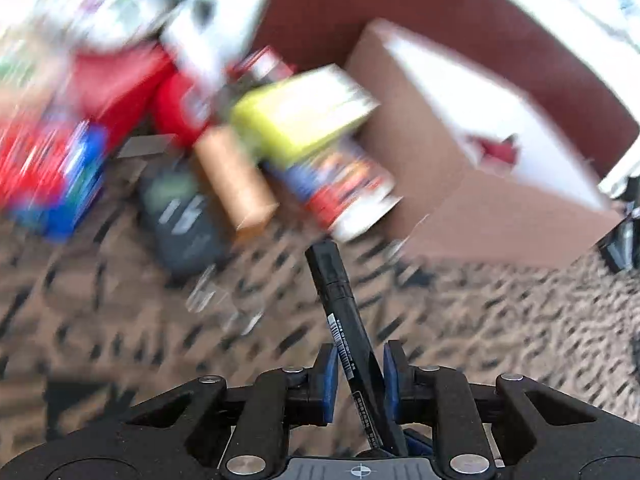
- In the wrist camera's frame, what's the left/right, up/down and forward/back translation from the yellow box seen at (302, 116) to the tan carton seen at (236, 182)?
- left by 4.0 cm, then down by 6.2 cm, then back by 3.7 cm
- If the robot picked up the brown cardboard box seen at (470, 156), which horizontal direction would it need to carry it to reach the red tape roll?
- left
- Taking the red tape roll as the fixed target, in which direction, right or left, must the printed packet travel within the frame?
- left
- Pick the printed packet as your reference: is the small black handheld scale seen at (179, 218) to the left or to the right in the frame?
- left
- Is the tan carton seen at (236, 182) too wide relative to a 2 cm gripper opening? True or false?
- true
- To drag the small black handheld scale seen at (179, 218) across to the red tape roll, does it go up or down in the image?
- up
